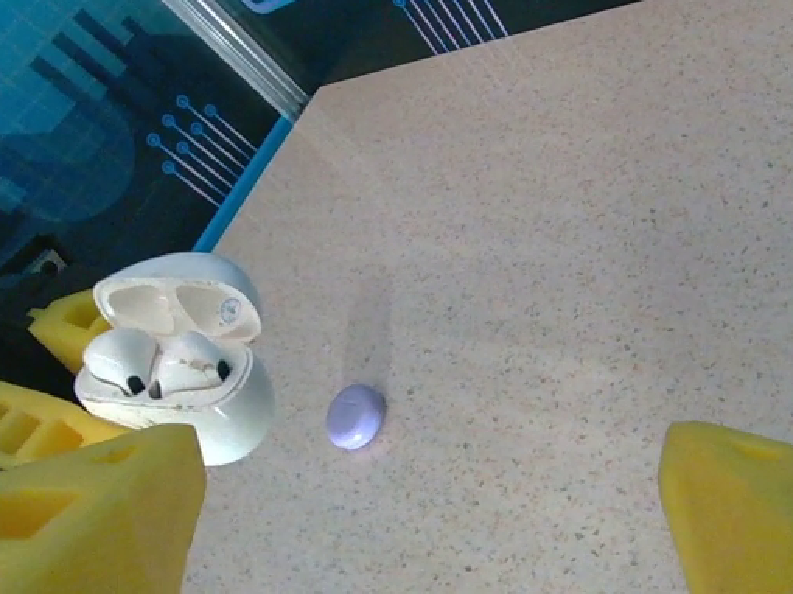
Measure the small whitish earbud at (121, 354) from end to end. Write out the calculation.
Actual size ≈ 1.3 cm
Edges: (108, 381), (134, 330)
Size in pixels = √((134 − 108)² + (381 − 330)²) = 57 px
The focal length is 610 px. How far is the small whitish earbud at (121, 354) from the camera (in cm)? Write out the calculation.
Distance from the camera = focal length × actual size ÷ size in pixels = 610 × 1.3 ÷ 57 = 13.9 cm
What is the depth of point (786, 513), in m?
0.063
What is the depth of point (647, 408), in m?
0.347
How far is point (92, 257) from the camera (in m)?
0.803
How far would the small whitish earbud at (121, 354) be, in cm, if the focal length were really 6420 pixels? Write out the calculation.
Distance from the camera = focal length × actual size ÷ size in pixels = 6420 × 1.3 ÷ 57 = 146.4 cm
